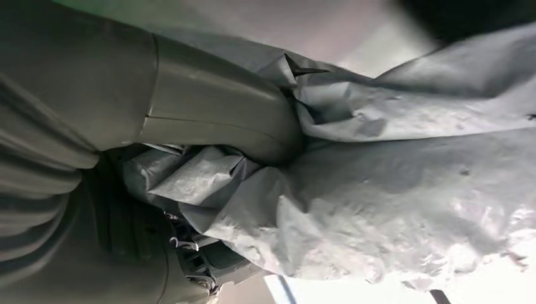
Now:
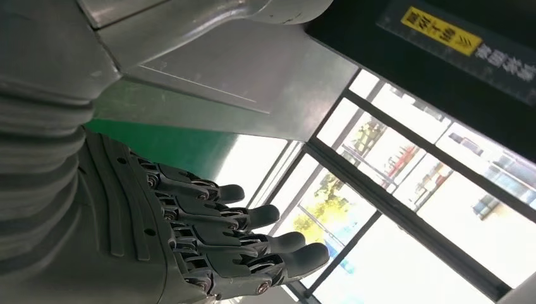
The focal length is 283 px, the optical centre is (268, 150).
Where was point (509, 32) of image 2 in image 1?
out of view
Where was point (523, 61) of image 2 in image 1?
out of view
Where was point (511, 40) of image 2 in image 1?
out of view
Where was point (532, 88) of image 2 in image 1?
out of view
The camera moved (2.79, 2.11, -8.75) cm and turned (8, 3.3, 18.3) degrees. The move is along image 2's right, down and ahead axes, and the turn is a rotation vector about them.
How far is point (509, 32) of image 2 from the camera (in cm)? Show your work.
In image 1: out of view, so can't triangulate
Estimated depth: about 34.0 cm
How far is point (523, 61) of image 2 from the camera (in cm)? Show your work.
In image 1: out of view, so can't triangulate
Estimated depth: about 33.3 cm
